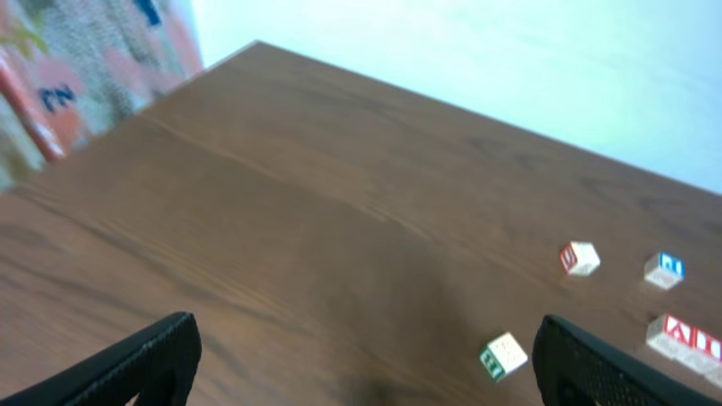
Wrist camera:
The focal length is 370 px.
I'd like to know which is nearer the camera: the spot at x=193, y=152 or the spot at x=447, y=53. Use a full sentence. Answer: Weighing the spot at x=193, y=152 against the spot at x=447, y=53 for camera distance, the nearer is the spot at x=193, y=152.
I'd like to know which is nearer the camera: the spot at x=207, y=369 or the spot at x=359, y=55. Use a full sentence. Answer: Weighing the spot at x=207, y=369 against the spot at x=359, y=55 for camera distance, the nearer is the spot at x=207, y=369.
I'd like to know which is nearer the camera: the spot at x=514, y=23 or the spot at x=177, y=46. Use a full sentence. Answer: Weighing the spot at x=514, y=23 against the spot at x=177, y=46 for camera distance, the nearer is the spot at x=514, y=23.
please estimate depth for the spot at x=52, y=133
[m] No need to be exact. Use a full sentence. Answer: The distance between the camera and the spot at x=52, y=133 comes out to 0.73 metres.
